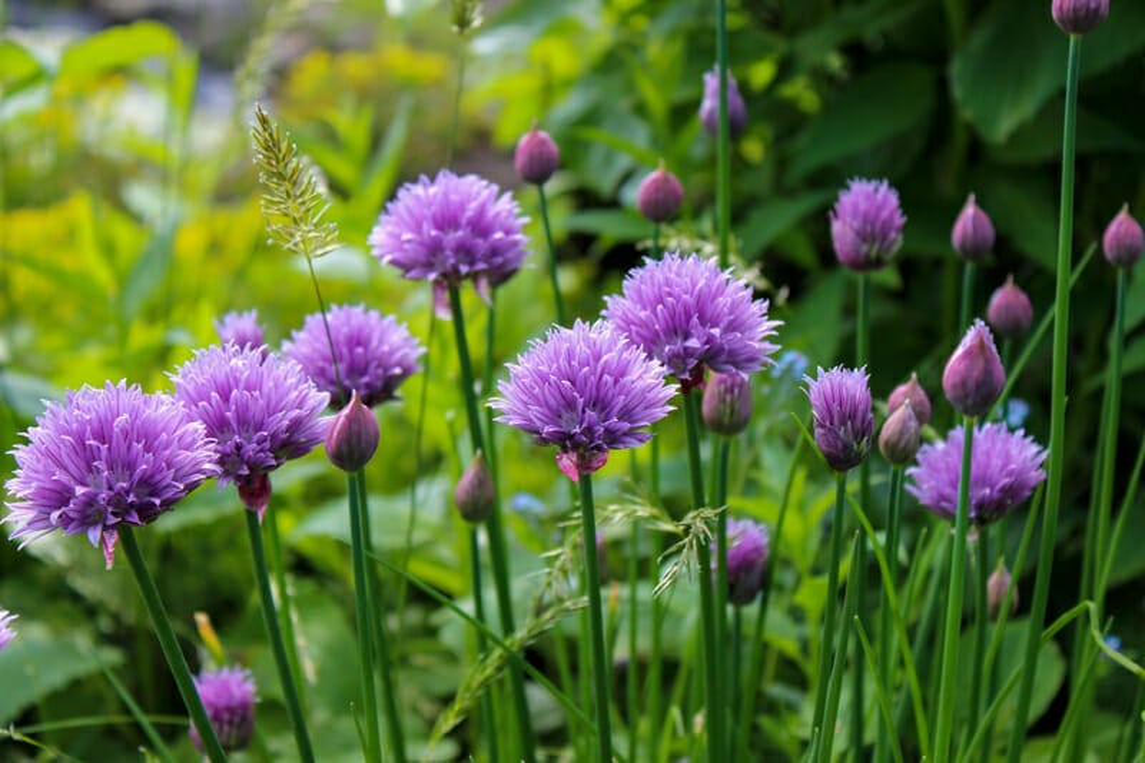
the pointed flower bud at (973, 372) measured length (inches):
0.7
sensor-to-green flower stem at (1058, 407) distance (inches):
14.2
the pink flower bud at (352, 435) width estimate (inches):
0.4
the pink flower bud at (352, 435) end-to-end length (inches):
0.6
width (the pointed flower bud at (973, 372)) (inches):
0.5
